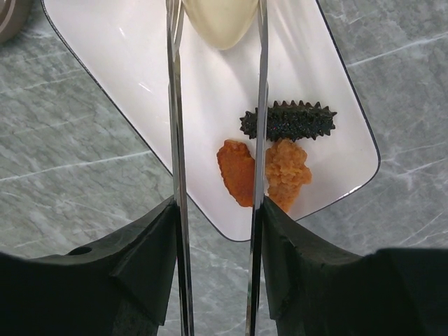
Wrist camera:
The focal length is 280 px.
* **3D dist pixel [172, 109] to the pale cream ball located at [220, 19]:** 8 cm.
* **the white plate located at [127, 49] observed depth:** 20 cm.
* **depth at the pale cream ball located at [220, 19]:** 16 cm.
